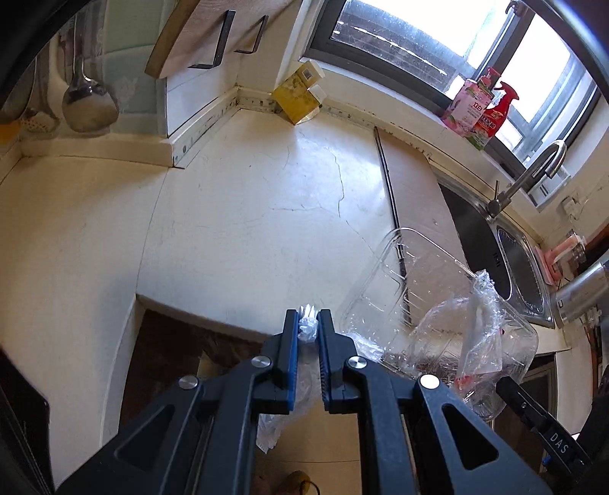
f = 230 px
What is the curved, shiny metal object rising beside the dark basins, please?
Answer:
A faucet.
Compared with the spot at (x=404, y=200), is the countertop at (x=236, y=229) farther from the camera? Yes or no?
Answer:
no
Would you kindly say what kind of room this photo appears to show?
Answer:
It appears to show a kitchen.
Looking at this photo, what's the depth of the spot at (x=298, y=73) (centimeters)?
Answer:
35
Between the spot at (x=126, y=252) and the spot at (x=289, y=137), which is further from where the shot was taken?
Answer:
spot at (x=289, y=137)
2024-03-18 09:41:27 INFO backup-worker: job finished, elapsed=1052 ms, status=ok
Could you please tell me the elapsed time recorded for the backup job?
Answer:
The recorded elapsed time was 1052 ms.
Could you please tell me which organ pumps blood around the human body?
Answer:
The heart pumps blood around the human body.
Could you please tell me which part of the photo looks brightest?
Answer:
The window at the upper right is the brightest part, with daylight coming through it.
